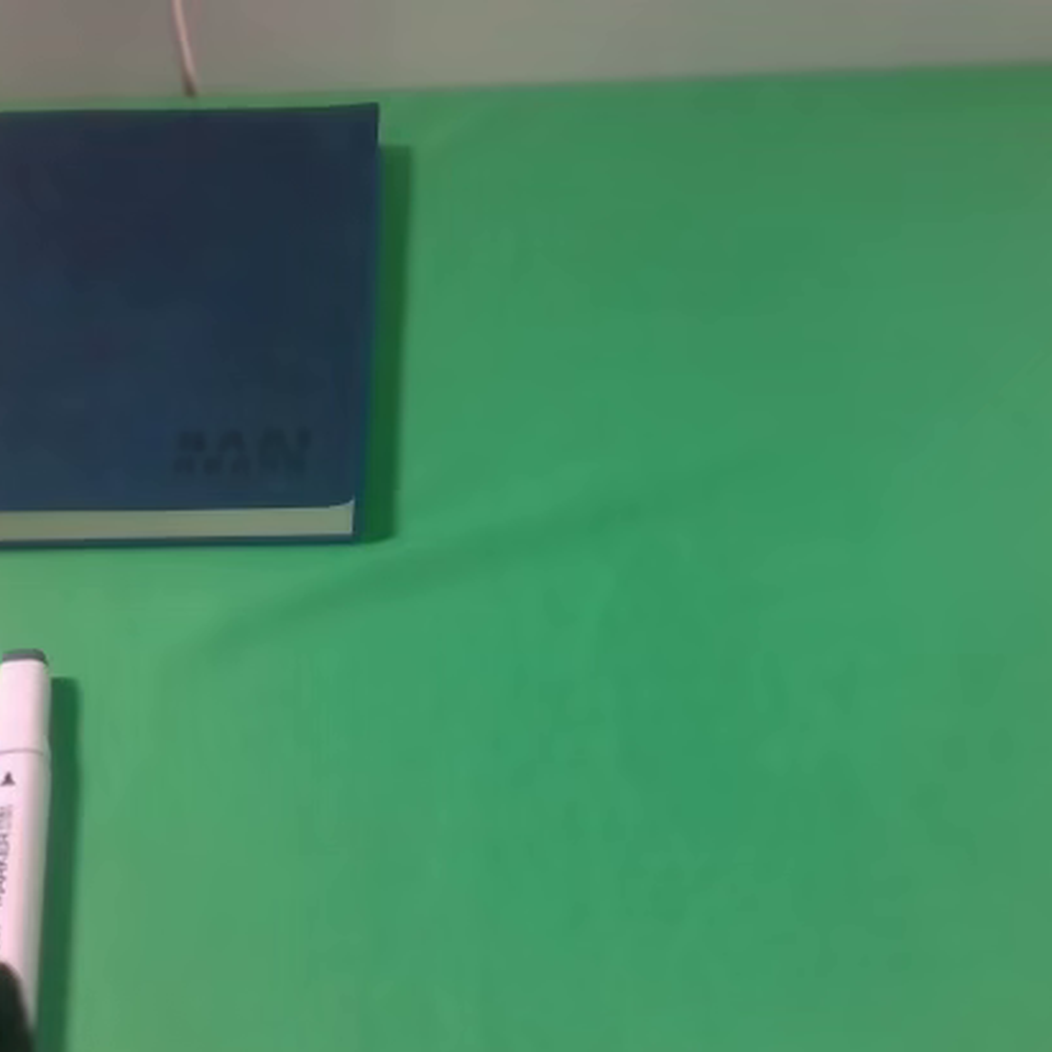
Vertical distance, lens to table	36 centimetres.
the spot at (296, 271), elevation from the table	2 centimetres.
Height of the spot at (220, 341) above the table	2 centimetres.
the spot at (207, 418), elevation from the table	2 centimetres.
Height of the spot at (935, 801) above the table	0 centimetres.
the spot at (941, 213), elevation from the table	0 centimetres.
